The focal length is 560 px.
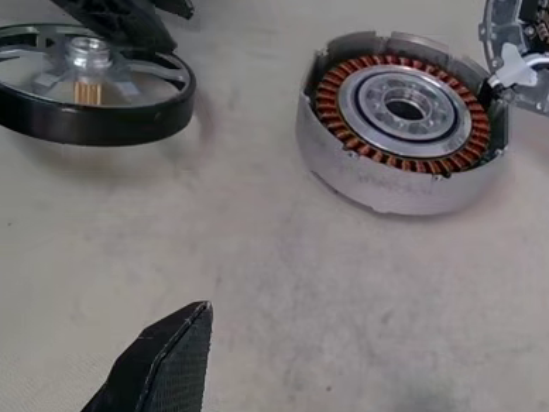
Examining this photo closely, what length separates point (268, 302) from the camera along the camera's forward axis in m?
0.19

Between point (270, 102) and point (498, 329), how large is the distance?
5.60 inches

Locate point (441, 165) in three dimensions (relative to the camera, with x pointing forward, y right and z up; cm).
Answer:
(21.5, 6.6, 1.6)

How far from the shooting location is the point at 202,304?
0.10 m

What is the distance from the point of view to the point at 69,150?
229 mm

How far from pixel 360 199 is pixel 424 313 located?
5.1 cm

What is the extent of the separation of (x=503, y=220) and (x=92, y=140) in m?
0.17

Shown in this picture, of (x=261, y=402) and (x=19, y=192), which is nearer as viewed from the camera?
(x=261, y=402)

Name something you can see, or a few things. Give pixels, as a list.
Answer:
- short white wire (537, 59)

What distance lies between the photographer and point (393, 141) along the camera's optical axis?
8.58 inches

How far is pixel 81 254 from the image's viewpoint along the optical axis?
198 mm

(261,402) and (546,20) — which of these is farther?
(546,20)

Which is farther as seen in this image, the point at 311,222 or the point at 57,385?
the point at 311,222

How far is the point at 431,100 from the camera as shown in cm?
23.8

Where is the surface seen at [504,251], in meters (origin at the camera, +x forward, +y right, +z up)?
(0.217, 0.093, -0.018)

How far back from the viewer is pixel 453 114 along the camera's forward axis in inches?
9.10

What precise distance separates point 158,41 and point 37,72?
0.05m

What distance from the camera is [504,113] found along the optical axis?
0.23 meters
